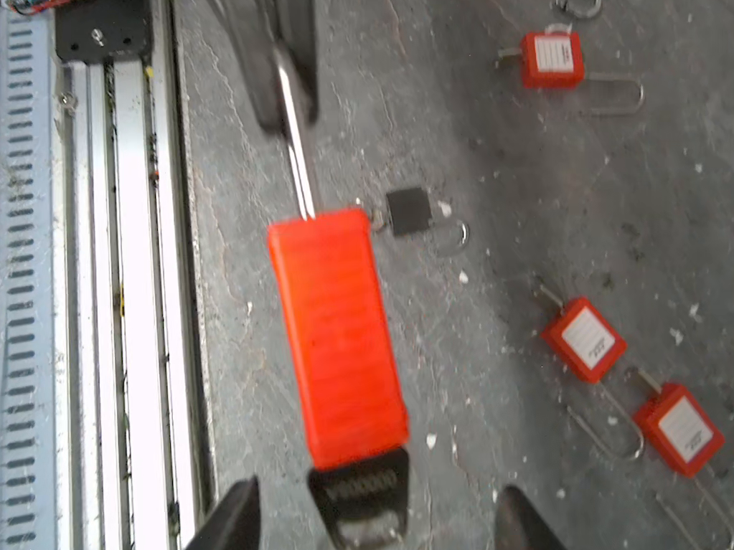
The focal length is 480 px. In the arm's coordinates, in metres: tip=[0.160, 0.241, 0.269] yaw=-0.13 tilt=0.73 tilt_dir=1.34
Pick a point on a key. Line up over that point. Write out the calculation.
Key: at (362, 500)
Where the gripper would land: (367, 498)
Error right in the image ≈ -0.001 m
Error up in the image ≈ -0.001 m
Image right, in the arm's axes = (cos(yaw), sin(yaw)) = (cos(-0.13), sin(-0.13)) = (0.992, -0.130)
Image up, in the arm's axes = (-sin(yaw), cos(yaw)) = (0.130, 0.992)
Move = error right · image right + error up · image up = -0.001 · (0.992, -0.130) + (-0.001) · (0.130, 0.992) = (-0.001, -0.001) m
Target = tip + move = (0.160, 0.241) + (-0.001, -0.001) = (0.159, 0.240) m
Distance to move = √((-0.001)² + (-0.001)²) = 0.001 m
Already lined up (within 0.02 m)? 0.001 < 0.02, so yes
